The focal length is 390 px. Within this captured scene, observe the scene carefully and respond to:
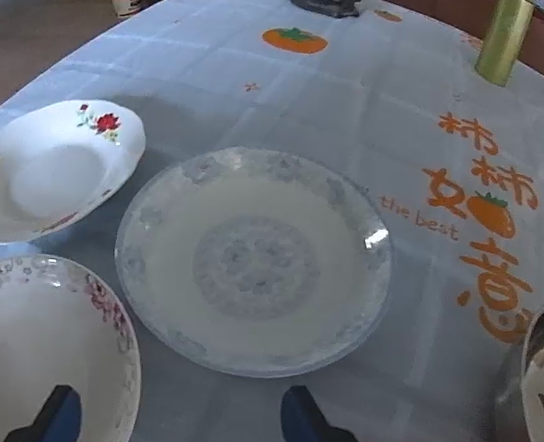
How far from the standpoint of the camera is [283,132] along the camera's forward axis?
0.36 m

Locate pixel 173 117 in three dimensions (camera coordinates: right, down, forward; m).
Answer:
(-0.093, -0.106, 0.371)

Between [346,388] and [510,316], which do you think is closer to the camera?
[346,388]

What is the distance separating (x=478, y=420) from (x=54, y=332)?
0.29m

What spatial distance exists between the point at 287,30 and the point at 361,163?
0.31 metres

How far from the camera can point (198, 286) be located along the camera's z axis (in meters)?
0.24

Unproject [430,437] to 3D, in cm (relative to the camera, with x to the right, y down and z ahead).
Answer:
(10.6, 12.4, 19.9)

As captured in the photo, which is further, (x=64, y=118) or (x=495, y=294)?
(x=64, y=118)

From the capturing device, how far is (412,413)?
0.21 metres

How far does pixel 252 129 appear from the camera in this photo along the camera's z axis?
14.31 inches

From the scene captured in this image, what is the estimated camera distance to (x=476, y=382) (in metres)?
0.23

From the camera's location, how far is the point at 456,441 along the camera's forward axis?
0.20 m

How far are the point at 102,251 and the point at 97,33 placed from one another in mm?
2910

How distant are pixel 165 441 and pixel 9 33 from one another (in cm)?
393.5

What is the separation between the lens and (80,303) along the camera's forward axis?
22.0 cm

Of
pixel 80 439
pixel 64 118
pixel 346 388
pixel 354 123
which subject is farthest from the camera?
pixel 354 123

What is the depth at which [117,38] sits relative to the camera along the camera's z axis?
0.51 meters

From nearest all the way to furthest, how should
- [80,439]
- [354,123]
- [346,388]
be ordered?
[80,439]
[346,388]
[354,123]

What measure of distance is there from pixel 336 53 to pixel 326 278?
0.37 metres

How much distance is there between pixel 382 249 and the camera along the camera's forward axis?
251 millimetres

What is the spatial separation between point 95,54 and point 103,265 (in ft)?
1.22

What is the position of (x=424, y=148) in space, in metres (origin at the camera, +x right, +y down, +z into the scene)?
(0.159, -0.078, 0.377)
